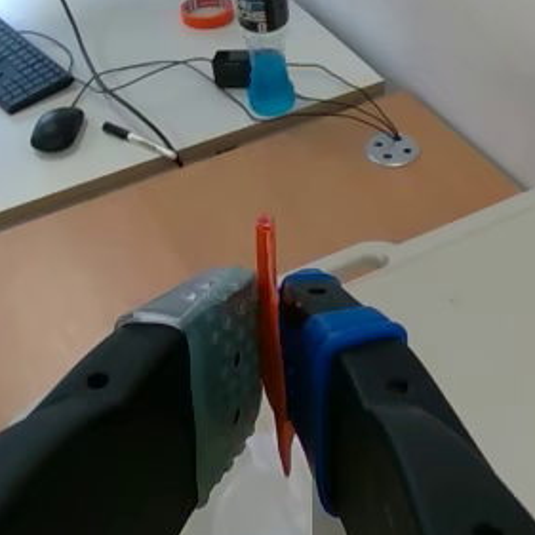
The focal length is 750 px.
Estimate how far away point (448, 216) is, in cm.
96.4
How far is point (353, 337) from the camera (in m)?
0.102
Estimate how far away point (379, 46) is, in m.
1.181
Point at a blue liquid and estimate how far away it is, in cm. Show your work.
Pixel: (269, 94)
Edge pixels: (271, 50), (271, 117)
Span in pixels = 117 - 50 = 67 px
Real span ≈ 9.5 cm
Depth = focal length · real span / span in pixels = 750 · 9.5 / 67 = 106.3 cm
